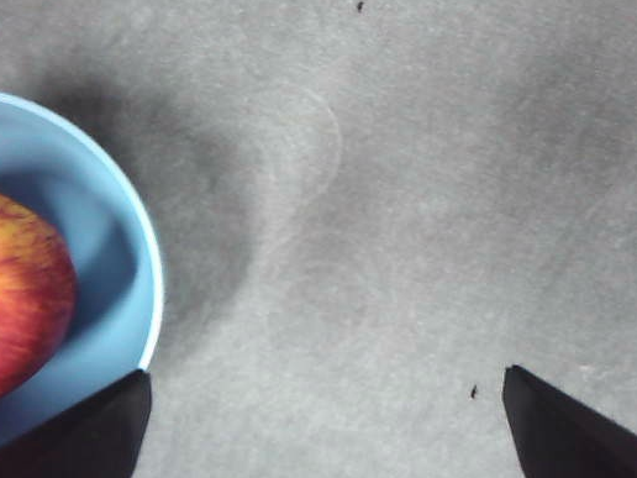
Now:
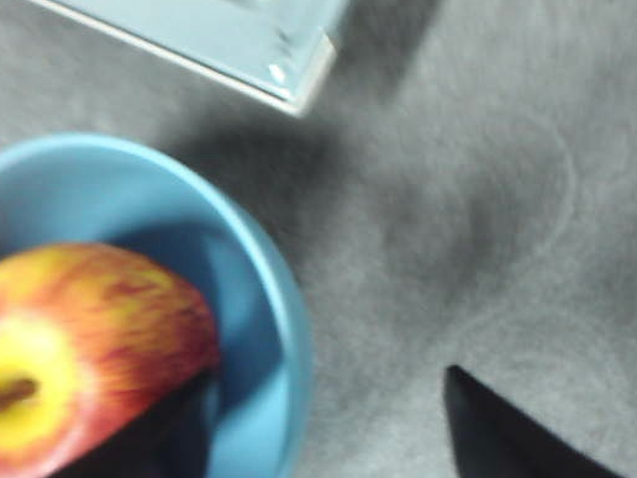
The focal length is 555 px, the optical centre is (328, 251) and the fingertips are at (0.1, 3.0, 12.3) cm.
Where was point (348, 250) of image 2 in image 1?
[181, 193]
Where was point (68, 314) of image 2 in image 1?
out of view
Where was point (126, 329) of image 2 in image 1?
[11, 244]
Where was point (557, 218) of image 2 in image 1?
[331, 166]
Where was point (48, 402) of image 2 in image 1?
out of view
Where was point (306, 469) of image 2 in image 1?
[153, 370]
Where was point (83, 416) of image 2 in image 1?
out of view
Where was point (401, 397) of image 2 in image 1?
[228, 303]
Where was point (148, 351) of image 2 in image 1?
[30, 262]
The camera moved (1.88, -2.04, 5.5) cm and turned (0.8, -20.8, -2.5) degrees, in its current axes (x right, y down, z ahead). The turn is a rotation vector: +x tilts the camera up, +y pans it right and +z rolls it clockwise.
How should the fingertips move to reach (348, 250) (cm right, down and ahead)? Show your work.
Same point in image 1: (181, 193)
Lens distortion: small
Corrected for the turn = (181, 193) rotated by (-0.8, 20.8, 2.5) degrees = (388, 201)
Shift in y = 201 - 250 = -49 px
Pixels from centre = 201 - 251 = -50 px
Depth = (focal length * move down - pixels from centre * move ahead) / shift = (555 * (-2.04) - (-50) * 5.5) / (-49) = (-1132.2 - (-275)) / (-49) = -857.2 / (-49) = 17.5 cm
Right of the camera = (x - centre x) * depth / focal length = (348 - 328) * 17.5 / 555 = 0.6 cm
Down from the camera = (y - centre y) * depth / focal length = (250 - 251) * 17.5 / 555 = 0.0 cm
From the fingertips = (right, down, depth) - fingertips = (0.6, 0.0, 17.5) - (0.1, 3.0, 12.3) = (0.5, -3.0, 5.2) cm
Would closing now pinch that exact spot? no
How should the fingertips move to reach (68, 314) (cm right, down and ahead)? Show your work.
Same point in image 1: out of view, so can't triangulate
Depth: about 12.9 cm
Right of the camera = (x - centre x) * depth / focal length = (68 - 328) * 12.9 / 555 = -6.0 cm
Down from the camera = (y - centre y) * depth / focal length = (314 - 251) * 12.9 / 555 = 1.5 cm
From the fingertips = (right, down, depth) - fingertips = (-6.0, 1.5, 12.9) - (0.1, 3.0, 12.3) = (-6.1, -1.5, 0.6) cm
Would closing now pinch that exact spot? no
